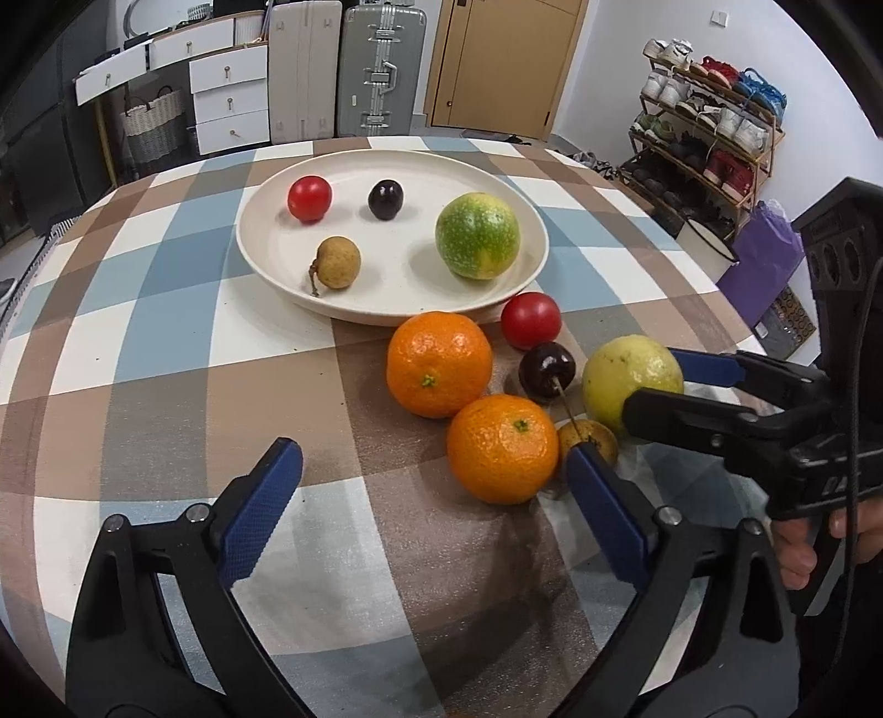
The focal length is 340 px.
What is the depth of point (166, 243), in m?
0.193
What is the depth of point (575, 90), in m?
1.813
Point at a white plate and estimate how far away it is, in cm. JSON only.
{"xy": [403, 280], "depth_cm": 19.0}
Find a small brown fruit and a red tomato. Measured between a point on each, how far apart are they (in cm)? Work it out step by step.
Small brown fruit: at (335, 265), depth ≈ 16.3 cm
Red tomato: at (531, 315), depth ≈ 15.6 cm
Difference across the image ≈ 9.9 cm
Depth difference = 16.3 - 15.6 = 0.7 cm
Distance = √(difference across the image² + depth difference²) = √(9.9² + 0.7²) = 9.9 cm
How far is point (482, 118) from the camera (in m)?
1.941
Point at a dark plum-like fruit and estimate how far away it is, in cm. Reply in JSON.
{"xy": [547, 362], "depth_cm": 14.3}
